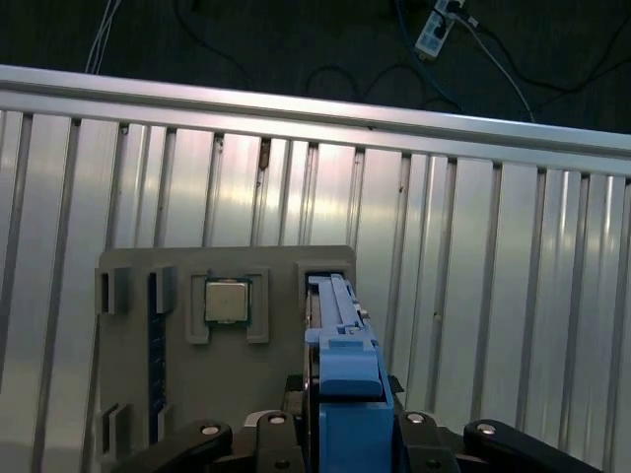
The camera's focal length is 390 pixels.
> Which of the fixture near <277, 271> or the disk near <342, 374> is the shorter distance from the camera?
The disk is closest.
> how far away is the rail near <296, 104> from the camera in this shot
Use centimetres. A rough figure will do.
33 cm from the camera.
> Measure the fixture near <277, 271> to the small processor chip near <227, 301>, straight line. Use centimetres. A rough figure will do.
That's roughly 5 cm.
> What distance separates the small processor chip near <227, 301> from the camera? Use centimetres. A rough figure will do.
Its depth is about 30 cm.
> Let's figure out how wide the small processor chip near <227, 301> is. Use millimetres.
About 33 mm, judging by the image.
